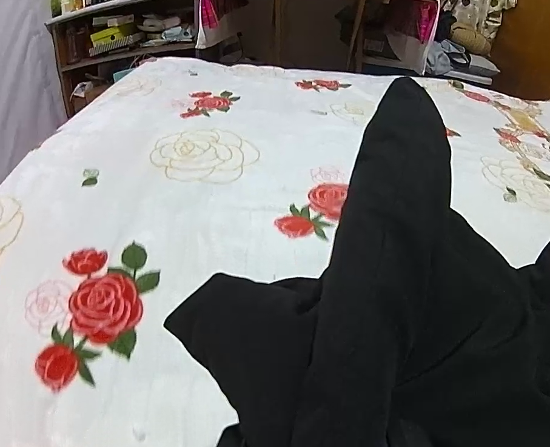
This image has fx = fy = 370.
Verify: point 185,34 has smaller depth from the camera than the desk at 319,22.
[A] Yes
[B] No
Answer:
[A] Yes
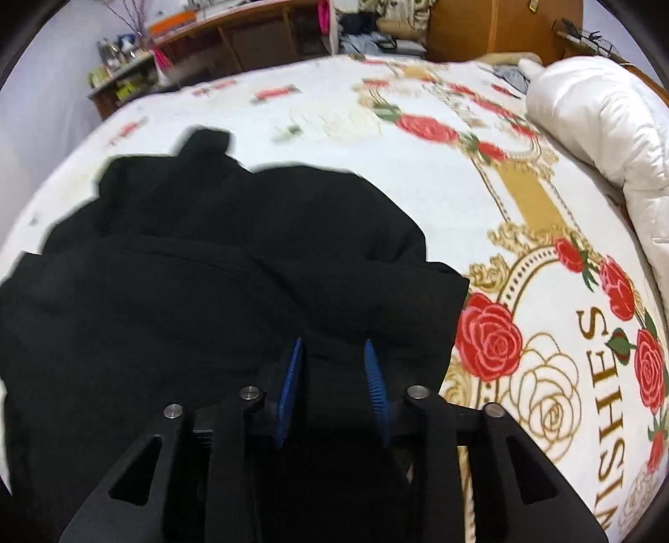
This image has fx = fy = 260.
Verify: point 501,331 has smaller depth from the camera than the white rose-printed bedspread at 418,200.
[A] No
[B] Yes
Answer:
[B] Yes
